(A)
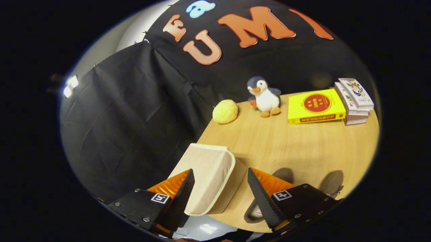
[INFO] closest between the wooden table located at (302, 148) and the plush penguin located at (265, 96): The wooden table.
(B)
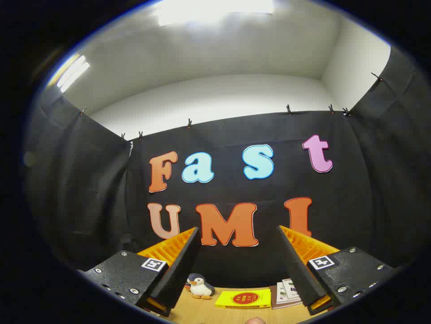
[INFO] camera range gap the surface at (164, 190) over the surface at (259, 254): 32.2 cm.
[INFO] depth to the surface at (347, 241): 45.3 cm.
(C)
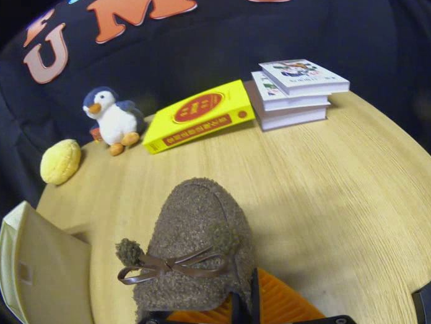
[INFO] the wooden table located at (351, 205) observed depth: 23.7 cm.
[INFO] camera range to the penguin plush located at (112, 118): 49.7 cm.
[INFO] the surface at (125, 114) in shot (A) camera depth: 62.0 cm.
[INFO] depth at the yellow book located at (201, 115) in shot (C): 42.9 cm.
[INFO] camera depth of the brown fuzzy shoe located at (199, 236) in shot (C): 12.6 cm.
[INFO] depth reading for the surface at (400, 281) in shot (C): 12.4 cm.
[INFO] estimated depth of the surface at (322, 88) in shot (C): 36.0 cm.
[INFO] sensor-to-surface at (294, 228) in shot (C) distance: 24.0 cm.
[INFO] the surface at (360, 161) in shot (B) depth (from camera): 54.8 cm.
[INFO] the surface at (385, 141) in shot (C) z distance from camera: 30.6 cm.
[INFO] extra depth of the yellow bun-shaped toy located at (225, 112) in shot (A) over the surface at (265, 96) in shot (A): 13.6 cm.
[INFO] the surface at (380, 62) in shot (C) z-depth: 49.2 cm.
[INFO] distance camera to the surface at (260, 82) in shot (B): 144.5 cm.
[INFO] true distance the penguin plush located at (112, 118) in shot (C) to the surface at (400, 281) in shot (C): 69.8 cm.
